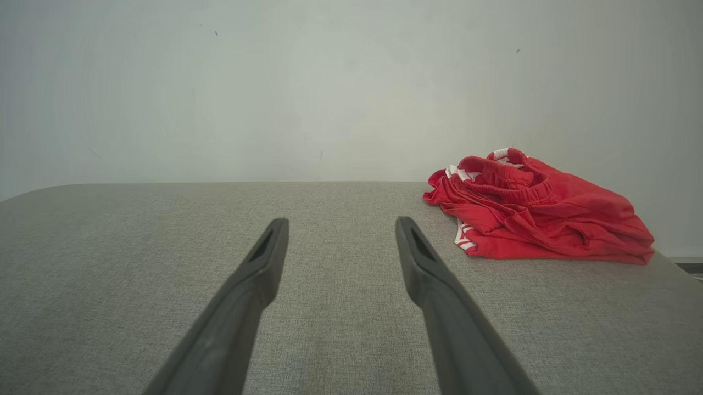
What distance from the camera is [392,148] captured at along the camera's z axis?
1.818 ft

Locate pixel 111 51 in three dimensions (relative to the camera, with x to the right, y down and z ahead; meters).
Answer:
(-0.459, -0.285, 0.506)

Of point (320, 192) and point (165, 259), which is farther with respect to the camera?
point (320, 192)

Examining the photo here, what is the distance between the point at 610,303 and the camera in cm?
20.5

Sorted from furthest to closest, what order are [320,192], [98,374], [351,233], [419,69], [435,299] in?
1. [419,69]
2. [320,192]
3. [351,233]
4. [98,374]
5. [435,299]

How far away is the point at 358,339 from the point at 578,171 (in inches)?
24.19

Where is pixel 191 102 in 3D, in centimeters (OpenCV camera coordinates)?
(-31.4, -19.0, 54.1)

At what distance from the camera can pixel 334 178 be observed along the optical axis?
59.0 cm

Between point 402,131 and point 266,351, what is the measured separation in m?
0.459

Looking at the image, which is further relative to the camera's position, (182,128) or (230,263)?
(182,128)

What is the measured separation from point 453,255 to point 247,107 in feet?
1.557

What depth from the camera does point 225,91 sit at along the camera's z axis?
52.8 centimetres

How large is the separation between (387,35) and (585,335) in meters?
0.489

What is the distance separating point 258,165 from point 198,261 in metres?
0.361

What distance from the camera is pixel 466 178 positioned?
0.316 meters

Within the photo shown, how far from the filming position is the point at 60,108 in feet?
1.837

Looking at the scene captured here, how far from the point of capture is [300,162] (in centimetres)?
58.1

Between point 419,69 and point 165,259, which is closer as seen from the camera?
point 165,259

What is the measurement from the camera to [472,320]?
0.210 ft

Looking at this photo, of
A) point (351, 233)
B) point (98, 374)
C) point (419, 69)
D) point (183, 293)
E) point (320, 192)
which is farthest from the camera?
point (419, 69)

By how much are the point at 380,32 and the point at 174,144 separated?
0.482 m

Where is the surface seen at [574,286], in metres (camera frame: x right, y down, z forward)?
(0.195, 0.077, 0.222)

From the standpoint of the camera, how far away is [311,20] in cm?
46.7
